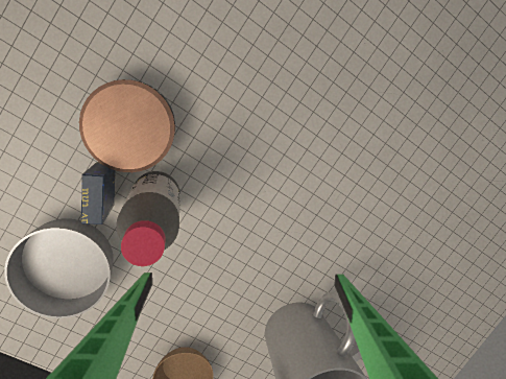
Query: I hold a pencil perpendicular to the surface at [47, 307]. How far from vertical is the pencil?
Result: 86 deg
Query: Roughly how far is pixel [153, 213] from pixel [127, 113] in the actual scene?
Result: 10.5 cm
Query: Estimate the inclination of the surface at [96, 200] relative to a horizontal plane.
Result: 1 deg
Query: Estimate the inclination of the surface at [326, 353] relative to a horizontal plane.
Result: 87 deg
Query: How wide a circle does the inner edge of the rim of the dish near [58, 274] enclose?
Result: 9.3 cm
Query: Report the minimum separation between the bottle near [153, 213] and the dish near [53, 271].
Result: 4.3 cm
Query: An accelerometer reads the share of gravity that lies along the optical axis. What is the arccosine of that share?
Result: 19 deg
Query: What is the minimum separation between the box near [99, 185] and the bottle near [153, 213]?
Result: 1.7 cm
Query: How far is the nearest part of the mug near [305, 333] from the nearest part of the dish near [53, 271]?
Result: 18.9 cm
